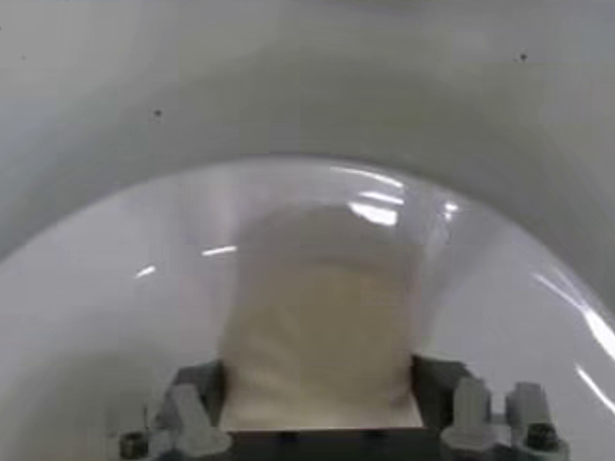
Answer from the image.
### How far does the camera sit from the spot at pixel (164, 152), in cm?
25.1cm.

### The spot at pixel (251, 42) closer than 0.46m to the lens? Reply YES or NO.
YES.

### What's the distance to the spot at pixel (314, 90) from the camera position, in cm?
25.8cm.

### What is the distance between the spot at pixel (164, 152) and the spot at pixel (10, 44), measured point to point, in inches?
2.9in.

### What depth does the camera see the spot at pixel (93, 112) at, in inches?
9.8in.

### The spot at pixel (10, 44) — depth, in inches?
9.7in.

